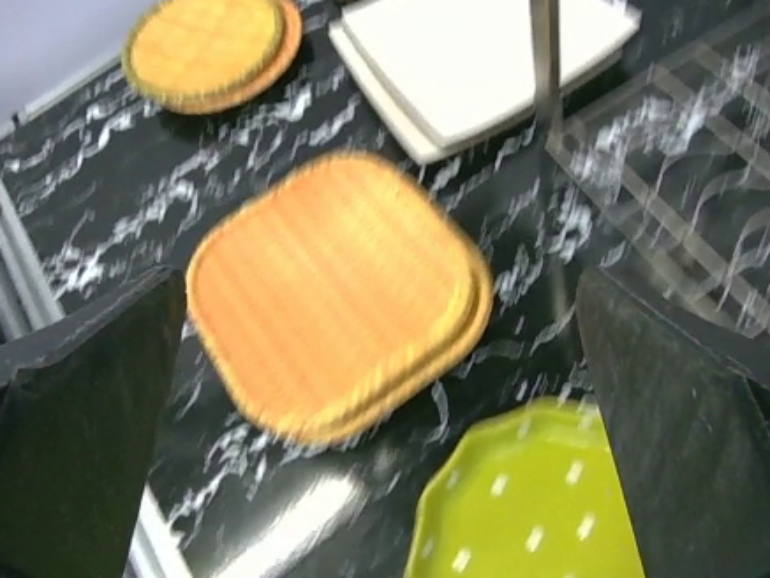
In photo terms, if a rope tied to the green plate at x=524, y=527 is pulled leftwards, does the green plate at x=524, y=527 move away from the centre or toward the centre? Toward the centre
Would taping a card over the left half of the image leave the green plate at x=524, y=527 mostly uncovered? Yes
